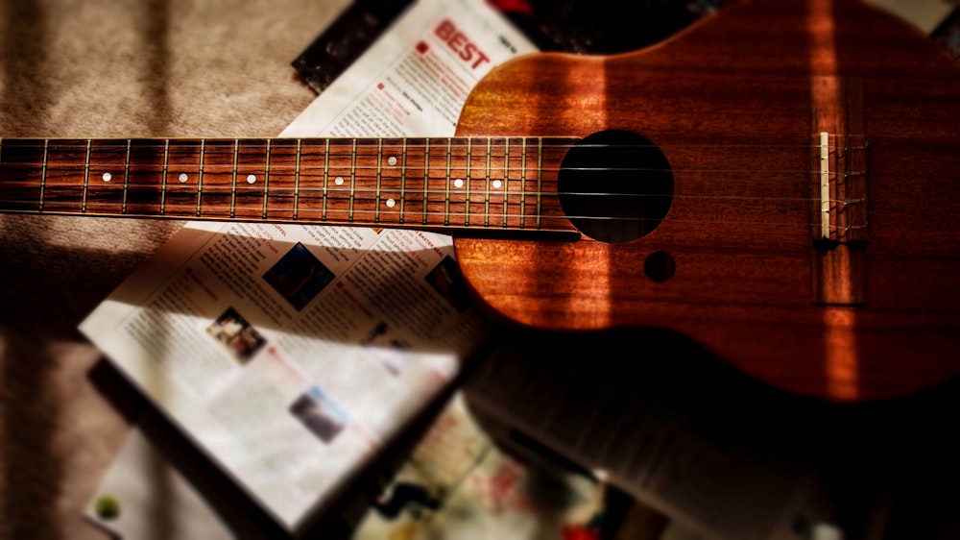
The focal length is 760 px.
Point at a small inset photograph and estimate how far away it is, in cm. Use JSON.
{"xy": [299, 276], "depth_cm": 44.4}
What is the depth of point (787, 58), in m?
0.388
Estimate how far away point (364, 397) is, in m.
0.433
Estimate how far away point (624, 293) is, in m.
0.367
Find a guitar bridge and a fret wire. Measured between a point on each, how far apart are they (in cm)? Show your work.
Guitar bridge: pixel (839, 192), depth ≈ 36.9 cm
Fret wire: pixel (487, 188), depth ≈ 37.7 cm
Gap across the image ≈ 17.0 cm
Depth gap = 37.7 - 36.9 = 0.8 cm
Straight-line distance = √(gap across the image² + depth gap²) = √(17.0² + 0.8²) = 17.0 cm
